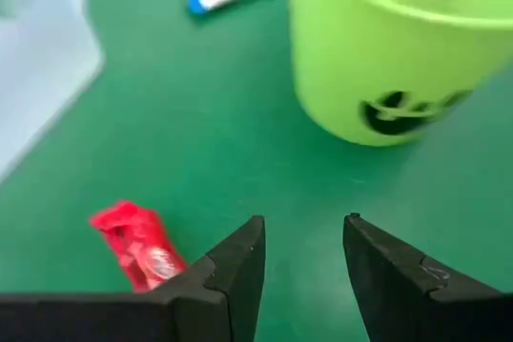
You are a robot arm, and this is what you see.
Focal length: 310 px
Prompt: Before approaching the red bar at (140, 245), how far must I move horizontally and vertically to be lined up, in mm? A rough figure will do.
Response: 84 millimetres left, then 38 millimetres down

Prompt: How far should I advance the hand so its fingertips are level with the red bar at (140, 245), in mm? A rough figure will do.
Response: 47 millimetres

